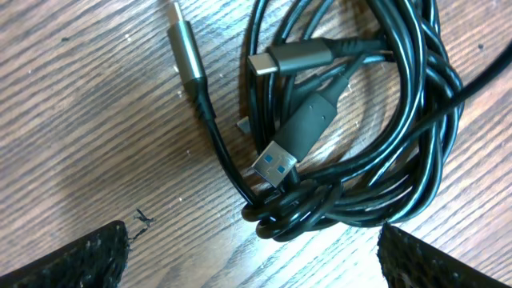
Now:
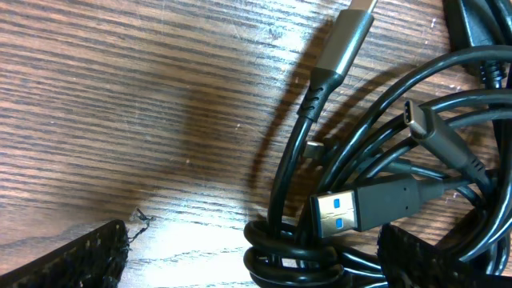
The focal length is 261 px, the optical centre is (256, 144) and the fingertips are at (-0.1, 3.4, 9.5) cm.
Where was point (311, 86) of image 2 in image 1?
[191, 98]
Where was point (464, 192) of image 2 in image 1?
[373, 60]
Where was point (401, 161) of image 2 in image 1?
[308, 80]
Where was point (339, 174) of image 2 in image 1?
[263, 131]
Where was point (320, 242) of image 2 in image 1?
[293, 183]
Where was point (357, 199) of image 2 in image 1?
[280, 143]
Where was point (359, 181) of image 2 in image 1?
[282, 121]
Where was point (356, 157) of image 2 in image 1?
[266, 111]
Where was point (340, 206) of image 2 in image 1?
[272, 157]
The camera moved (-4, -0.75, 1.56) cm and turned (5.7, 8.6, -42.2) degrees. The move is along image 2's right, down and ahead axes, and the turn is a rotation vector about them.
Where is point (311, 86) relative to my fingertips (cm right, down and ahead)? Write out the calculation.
Match in image 1: (191, 98)
Lens distortion: small
With the camera's turn undone = (191, 98) rotated by (-5.7, -8.6, 42.2) degrees = (193, 75)
Parallax in x = 193 − 311 = -118 px
Pixels from centre = 193 − 256 = -63 px
Depth = (focal length × move right − pixels from centre × move ahead) / parallax = (261 × (-4) − (-63) × 1.56) / (-118) = (-1044 − (-98.28)) / (-118) = -945.72 / (-118) = 8.0 cm
Right of the camera = (x − centre x) × depth / focal length = (311 − 256) × 8.0 / 261 = 1.7 cm
Down from the camera = (y − centre y) × depth / focal length = (86 − 144) × 8.0 / 261 = -1.8 cm
Offset = (right, down, depth) − fingertips = (1.7, -1.8, 8.0) − (-0.1, 3.4, 9.5) = (1.8, -5.2, -1.5) cm
Is that point where the fingertips would close? no
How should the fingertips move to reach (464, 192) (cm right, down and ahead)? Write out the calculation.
Match in image 1: (373, 60)
Lens distortion: small
With the camera's turn undone = (373, 60) rotated by (-5.7, -8.6, 42.2) degrees = (346, 169)
Parallax in x = 346 − 464 = -118 px
Pixels from centre = 346 − 256 = 90 px
Depth = (focal length × move right − pixels from centre × move ahead) / parallax = (261 × (-4) − 90 × 1.56) / (-118) = (-1044 − 140.4) / (-118) = -1184.4 / (-118) = 10.0 cm
Right of the camera = (x − centre x) × depth / focal length = (464 − 256) × 10.0 / 261 = 8.0 cm
Down from the camera = (y − centre y) × depth / focal length = (192 − 144) × 10.0 / 261 = 1.8 cm
Offset = (right, down, depth) − fingertips = (8.0, 1.8, 10.0) − (-0.1, 3.4, 9.5) = (8.1, -1.6, 0.5) cm
Is that point where the fingertips would close? no
